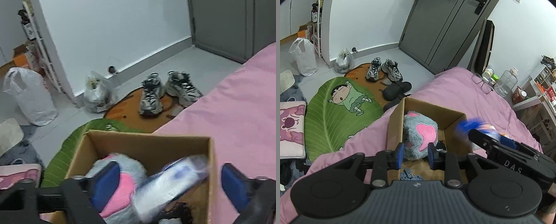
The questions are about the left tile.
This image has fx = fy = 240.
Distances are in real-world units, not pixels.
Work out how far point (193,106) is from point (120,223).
roughly 26.9 centimetres
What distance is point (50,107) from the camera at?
roughly 130.2 centimetres
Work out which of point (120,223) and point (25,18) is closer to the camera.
point (120,223)
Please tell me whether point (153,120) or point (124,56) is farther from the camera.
point (124,56)
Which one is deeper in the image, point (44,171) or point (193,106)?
point (44,171)
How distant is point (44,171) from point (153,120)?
roughly 57.1 centimetres
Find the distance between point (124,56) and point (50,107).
roughly 52.4 centimetres
